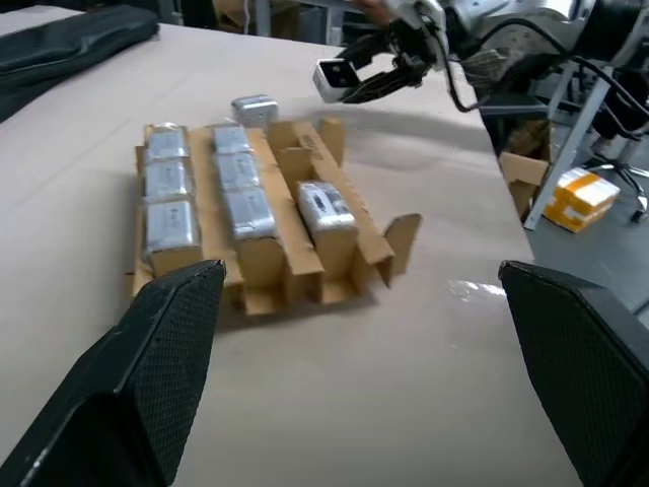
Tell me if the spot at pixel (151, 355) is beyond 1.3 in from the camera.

yes

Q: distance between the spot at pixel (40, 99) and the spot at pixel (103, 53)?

The distance is about 5.2 in.

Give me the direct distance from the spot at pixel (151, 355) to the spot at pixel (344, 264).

My estimate is 7.3 in.

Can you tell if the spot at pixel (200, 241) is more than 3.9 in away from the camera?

yes

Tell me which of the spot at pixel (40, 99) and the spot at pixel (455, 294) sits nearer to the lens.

The spot at pixel (455, 294) is closer to the camera.

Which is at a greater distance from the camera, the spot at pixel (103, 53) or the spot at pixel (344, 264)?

That would be the spot at pixel (103, 53).

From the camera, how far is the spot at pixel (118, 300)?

Looks like 8.8 in.

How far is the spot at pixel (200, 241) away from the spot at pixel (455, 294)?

They're about 6.3 in apart.

